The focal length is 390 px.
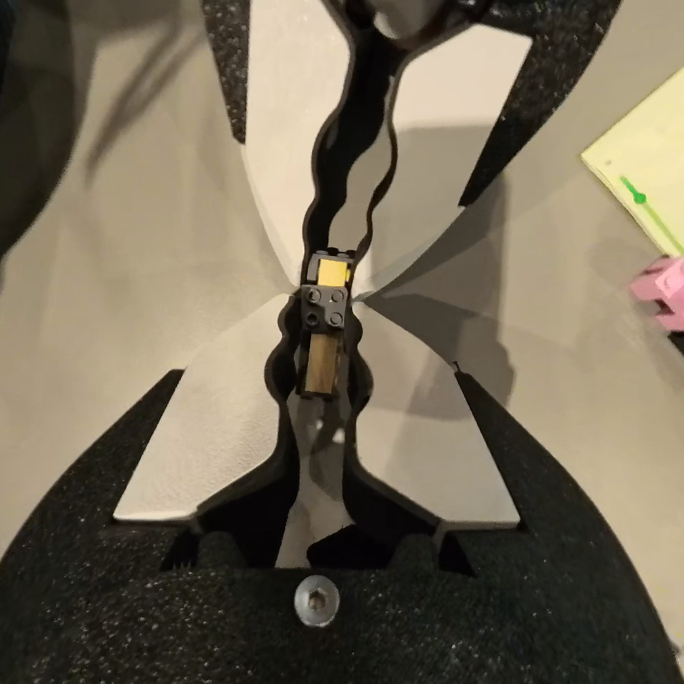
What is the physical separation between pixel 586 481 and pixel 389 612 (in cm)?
15.0

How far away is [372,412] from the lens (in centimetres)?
8.4

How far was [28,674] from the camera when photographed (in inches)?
1.65

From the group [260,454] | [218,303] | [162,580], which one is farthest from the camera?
[218,303]

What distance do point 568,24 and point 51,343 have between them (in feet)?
0.65

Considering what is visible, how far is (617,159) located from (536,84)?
0.09 meters

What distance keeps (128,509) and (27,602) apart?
0.02 metres

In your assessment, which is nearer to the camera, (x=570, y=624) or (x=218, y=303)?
(x=570, y=624)

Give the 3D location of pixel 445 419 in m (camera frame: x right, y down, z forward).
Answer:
(0.022, 0.016, 0.083)

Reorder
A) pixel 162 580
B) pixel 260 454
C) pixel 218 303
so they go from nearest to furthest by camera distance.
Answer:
pixel 162 580
pixel 260 454
pixel 218 303

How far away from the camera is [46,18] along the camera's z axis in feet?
0.50

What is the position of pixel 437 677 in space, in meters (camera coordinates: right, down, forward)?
(0.010, 0.038, 0.045)

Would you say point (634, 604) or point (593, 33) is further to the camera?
point (593, 33)

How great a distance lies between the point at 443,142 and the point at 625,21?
12.8cm

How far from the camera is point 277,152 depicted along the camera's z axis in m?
0.11

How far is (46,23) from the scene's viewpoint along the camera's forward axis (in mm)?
152

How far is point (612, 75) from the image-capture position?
161 millimetres

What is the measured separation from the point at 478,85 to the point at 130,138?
5.41 inches

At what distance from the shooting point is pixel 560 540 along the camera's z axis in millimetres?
63

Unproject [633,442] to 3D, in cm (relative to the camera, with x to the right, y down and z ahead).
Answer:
(11.8, 4.1, 16.5)

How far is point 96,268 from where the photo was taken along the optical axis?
0.15 metres

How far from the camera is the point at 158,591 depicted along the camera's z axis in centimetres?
4.9
